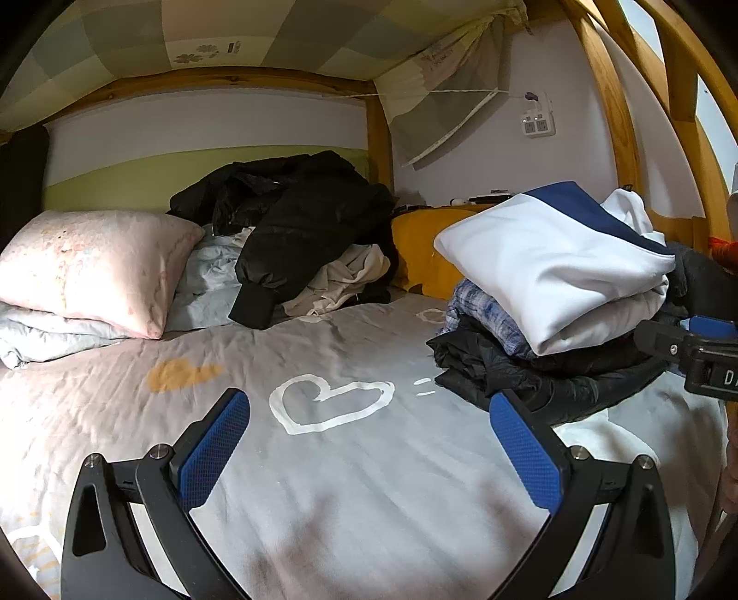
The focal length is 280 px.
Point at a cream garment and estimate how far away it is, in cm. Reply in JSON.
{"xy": [346, 281], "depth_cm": 68.5}
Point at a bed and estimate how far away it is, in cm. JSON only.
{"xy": [350, 461], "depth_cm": 20.0}
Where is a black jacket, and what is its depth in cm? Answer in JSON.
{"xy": [300, 221], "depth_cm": 63.6}
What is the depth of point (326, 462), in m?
0.200
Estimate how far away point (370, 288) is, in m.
0.739
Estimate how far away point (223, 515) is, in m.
0.131
